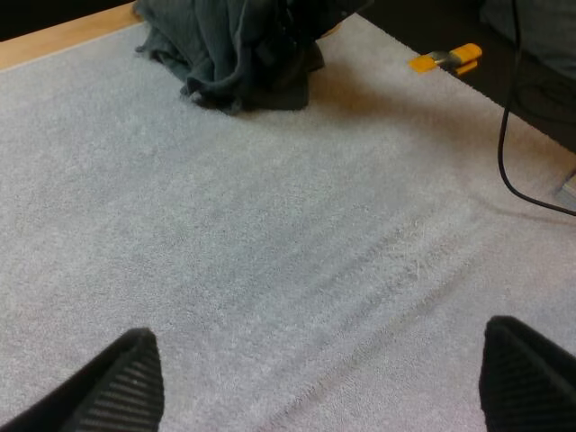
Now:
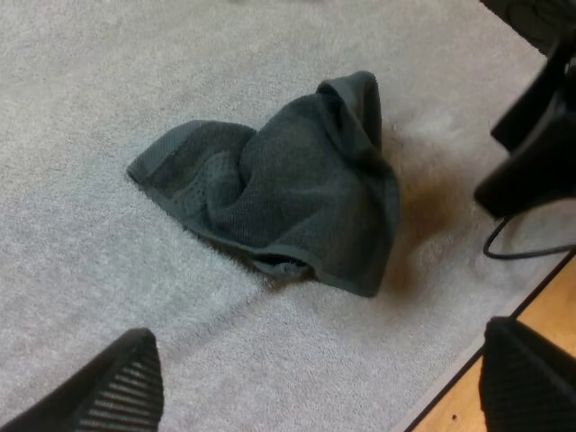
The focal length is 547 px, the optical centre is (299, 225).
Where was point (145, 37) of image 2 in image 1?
[178, 162]
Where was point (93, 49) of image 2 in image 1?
[131, 178]
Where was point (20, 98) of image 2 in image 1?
[67, 229]
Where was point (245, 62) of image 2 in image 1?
[269, 176]
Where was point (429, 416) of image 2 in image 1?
out of view
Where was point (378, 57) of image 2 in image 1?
[393, 158]
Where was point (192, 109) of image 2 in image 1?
[223, 224]
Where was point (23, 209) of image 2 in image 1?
[72, 334]
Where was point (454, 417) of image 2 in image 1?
out of view
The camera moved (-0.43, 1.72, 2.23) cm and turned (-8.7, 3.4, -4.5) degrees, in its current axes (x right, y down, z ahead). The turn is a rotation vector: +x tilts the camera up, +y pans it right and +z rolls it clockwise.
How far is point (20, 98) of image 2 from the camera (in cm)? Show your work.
Match in image 1: (67, 229)
Lens distortion: small
Corrected for the turn = (67, 229) rotated by (8.7, -3.4, 4.5) degrees = (28, 124)
Disparity in y = 124 - 98 = 26 px
Pixels from centre = 124 - 225 = -101 px
Depth = (focal length * move down - pixels from centre * move ahead) / disparity = (547 * 1.72 - (-101) * 2.23) / 26 = (940.84 - (-225.23)) / 26 = 1166.07 / 26 = 44.8 cm
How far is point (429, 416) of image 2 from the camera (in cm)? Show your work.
Match in image 1: out of view, so can't triangulate
Estimated depth ≈ 40.3 cm
